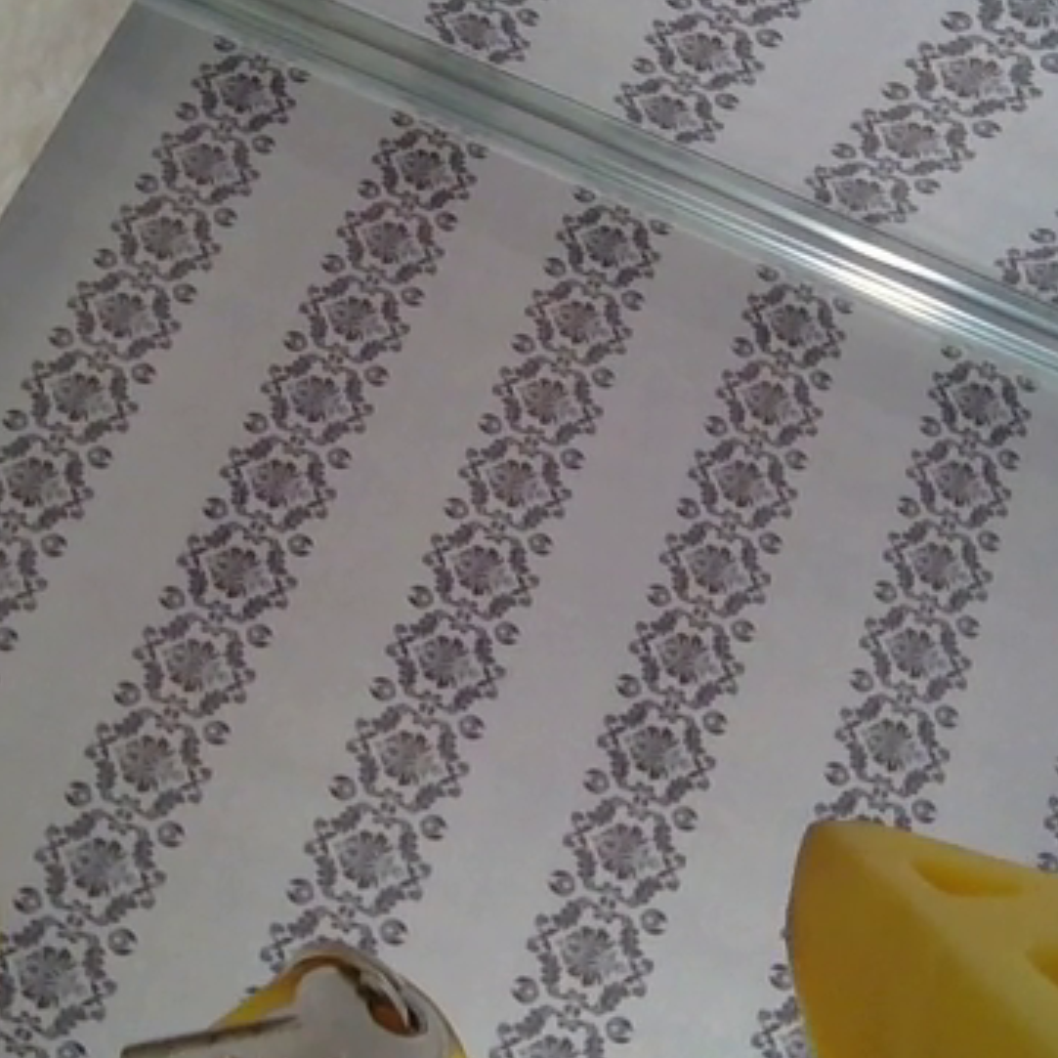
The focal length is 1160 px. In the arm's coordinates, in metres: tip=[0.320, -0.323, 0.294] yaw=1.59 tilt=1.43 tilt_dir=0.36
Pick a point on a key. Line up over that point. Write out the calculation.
Key: at (309, 1041)
Where the gripper would land: left of the picture
Gap right in the picture ≈ -0.019 m, ignoring height (the point only appears right of the landing spot because of the viewpoint)
Gap up in the picture ≈ -0.005 m
Picture right, in the arm's axes = (cos(yaw), sin(yaw)) = (cos(1.59), sin(1.59)) = (-0.019, 1.000)
Picture up, in the arm's axes = (-sin(yaw), cos(yaw)) = (-1.000, -0.019)
Move = gap right · picture right + gap up · picture up = -0.019 · (-0.019, 1.000) + (-0.005) · (-1.000, -0.019) = (0.005, -0.019) m
Target = tip + move = (0.320, -0.323) + (0.005, -0.019) = (0.325, -0.342) m
Length of the move = √(0.005² + (-0.019)²) = 0.01965 m
Already lined up (within 0.02 m)? 0.01965 < 0.02, so yes
